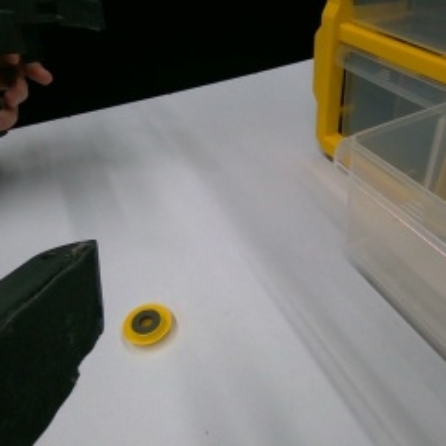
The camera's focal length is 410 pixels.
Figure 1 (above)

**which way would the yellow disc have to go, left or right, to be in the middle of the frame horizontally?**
Right.

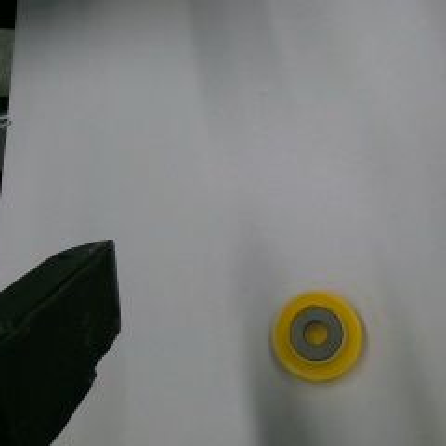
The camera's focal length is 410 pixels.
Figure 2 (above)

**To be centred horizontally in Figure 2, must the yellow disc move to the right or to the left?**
Left.

